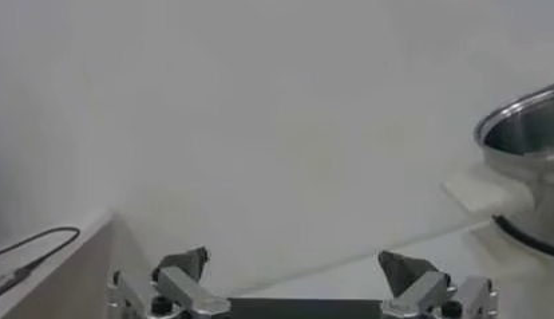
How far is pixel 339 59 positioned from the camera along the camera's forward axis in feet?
2.12

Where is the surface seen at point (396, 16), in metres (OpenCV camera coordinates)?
(0.172, -0.204, 0.625)

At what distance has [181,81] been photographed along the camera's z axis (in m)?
0.67

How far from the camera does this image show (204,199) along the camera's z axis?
2.324ft

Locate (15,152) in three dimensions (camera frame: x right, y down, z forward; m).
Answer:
(-0.423, -0.012, 0.708)

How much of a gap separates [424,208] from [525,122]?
10.61 inches

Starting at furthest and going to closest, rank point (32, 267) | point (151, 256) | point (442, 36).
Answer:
1. point (151, 256)
2. point (442, 36)
3. point (32, 267)

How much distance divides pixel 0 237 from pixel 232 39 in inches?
20.08

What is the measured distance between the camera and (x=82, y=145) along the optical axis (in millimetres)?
700

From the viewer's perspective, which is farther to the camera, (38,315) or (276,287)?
(38,315)

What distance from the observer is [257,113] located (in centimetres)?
67.1

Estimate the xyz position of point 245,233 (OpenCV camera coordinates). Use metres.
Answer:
(-0.051, 0.120, 0.717)

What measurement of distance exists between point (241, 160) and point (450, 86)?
331 mm

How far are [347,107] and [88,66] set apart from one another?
0.40 m

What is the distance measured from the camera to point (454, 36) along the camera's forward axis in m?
0.62

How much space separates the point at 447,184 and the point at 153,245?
51.3 centimetres

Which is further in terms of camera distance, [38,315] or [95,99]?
[38,315]

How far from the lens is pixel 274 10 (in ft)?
2.08

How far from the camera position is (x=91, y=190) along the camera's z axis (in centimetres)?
71.7

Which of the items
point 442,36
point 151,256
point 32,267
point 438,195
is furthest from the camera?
point 151,256

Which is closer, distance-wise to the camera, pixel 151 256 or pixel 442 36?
pixel 442 36

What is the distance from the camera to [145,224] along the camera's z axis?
2.376 ft

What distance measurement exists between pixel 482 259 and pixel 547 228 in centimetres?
7.0
